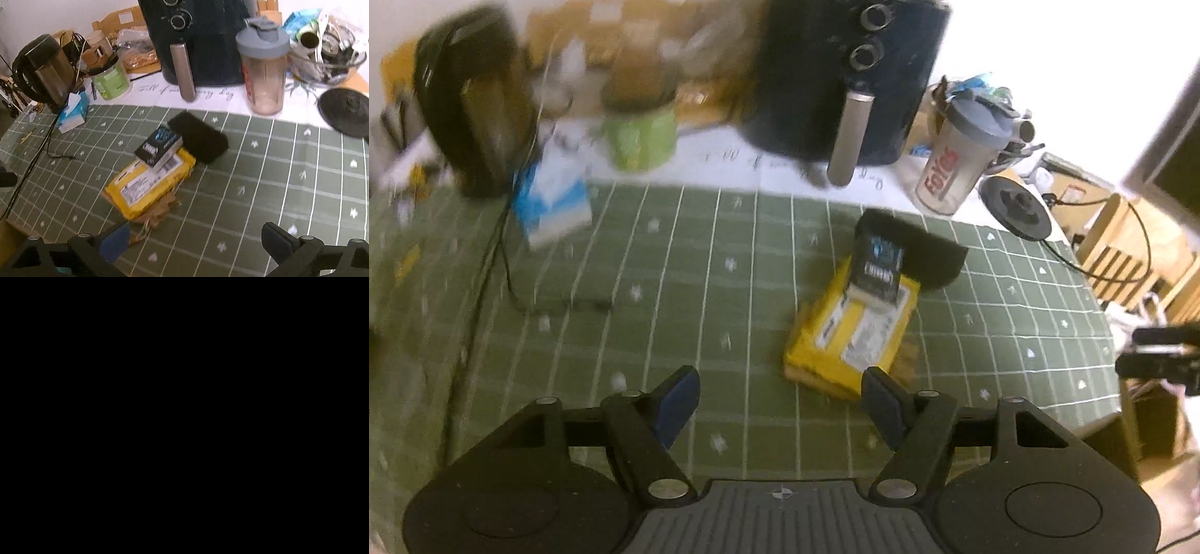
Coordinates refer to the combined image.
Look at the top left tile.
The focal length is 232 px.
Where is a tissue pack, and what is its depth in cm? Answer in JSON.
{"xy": [72, 112], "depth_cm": 57.4}
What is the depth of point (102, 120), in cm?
57.5
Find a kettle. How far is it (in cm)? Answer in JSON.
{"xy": [43, 69], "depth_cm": 54.9}
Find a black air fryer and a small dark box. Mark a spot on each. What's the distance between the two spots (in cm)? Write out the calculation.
Black air fryer: at (199, 29), depth ≈ 40.1 cm
Small dark box: at (158, 150), depth ≈ 37.3 cm
Offset in the image plane ≈ 25.7 cm
Depth offset = 40.1 − 37.3 = 2.8 cm
Distance = √(offset in the image plane² + depth offset²) = √(25.7² + 2.8²) = 25.9 cm
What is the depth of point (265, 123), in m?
0.44
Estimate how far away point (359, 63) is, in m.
0.36
